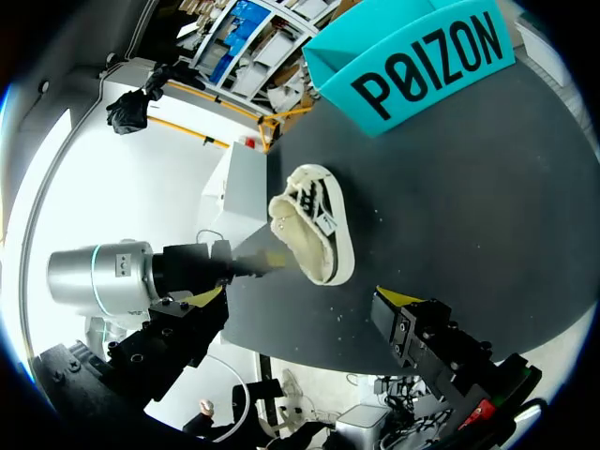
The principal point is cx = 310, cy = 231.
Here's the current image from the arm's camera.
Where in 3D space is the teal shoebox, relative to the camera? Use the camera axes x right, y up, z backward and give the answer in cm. (11.2, 21.0, -22.5)
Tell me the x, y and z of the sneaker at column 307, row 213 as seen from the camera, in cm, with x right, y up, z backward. (0.9, 1.5, -30.4)
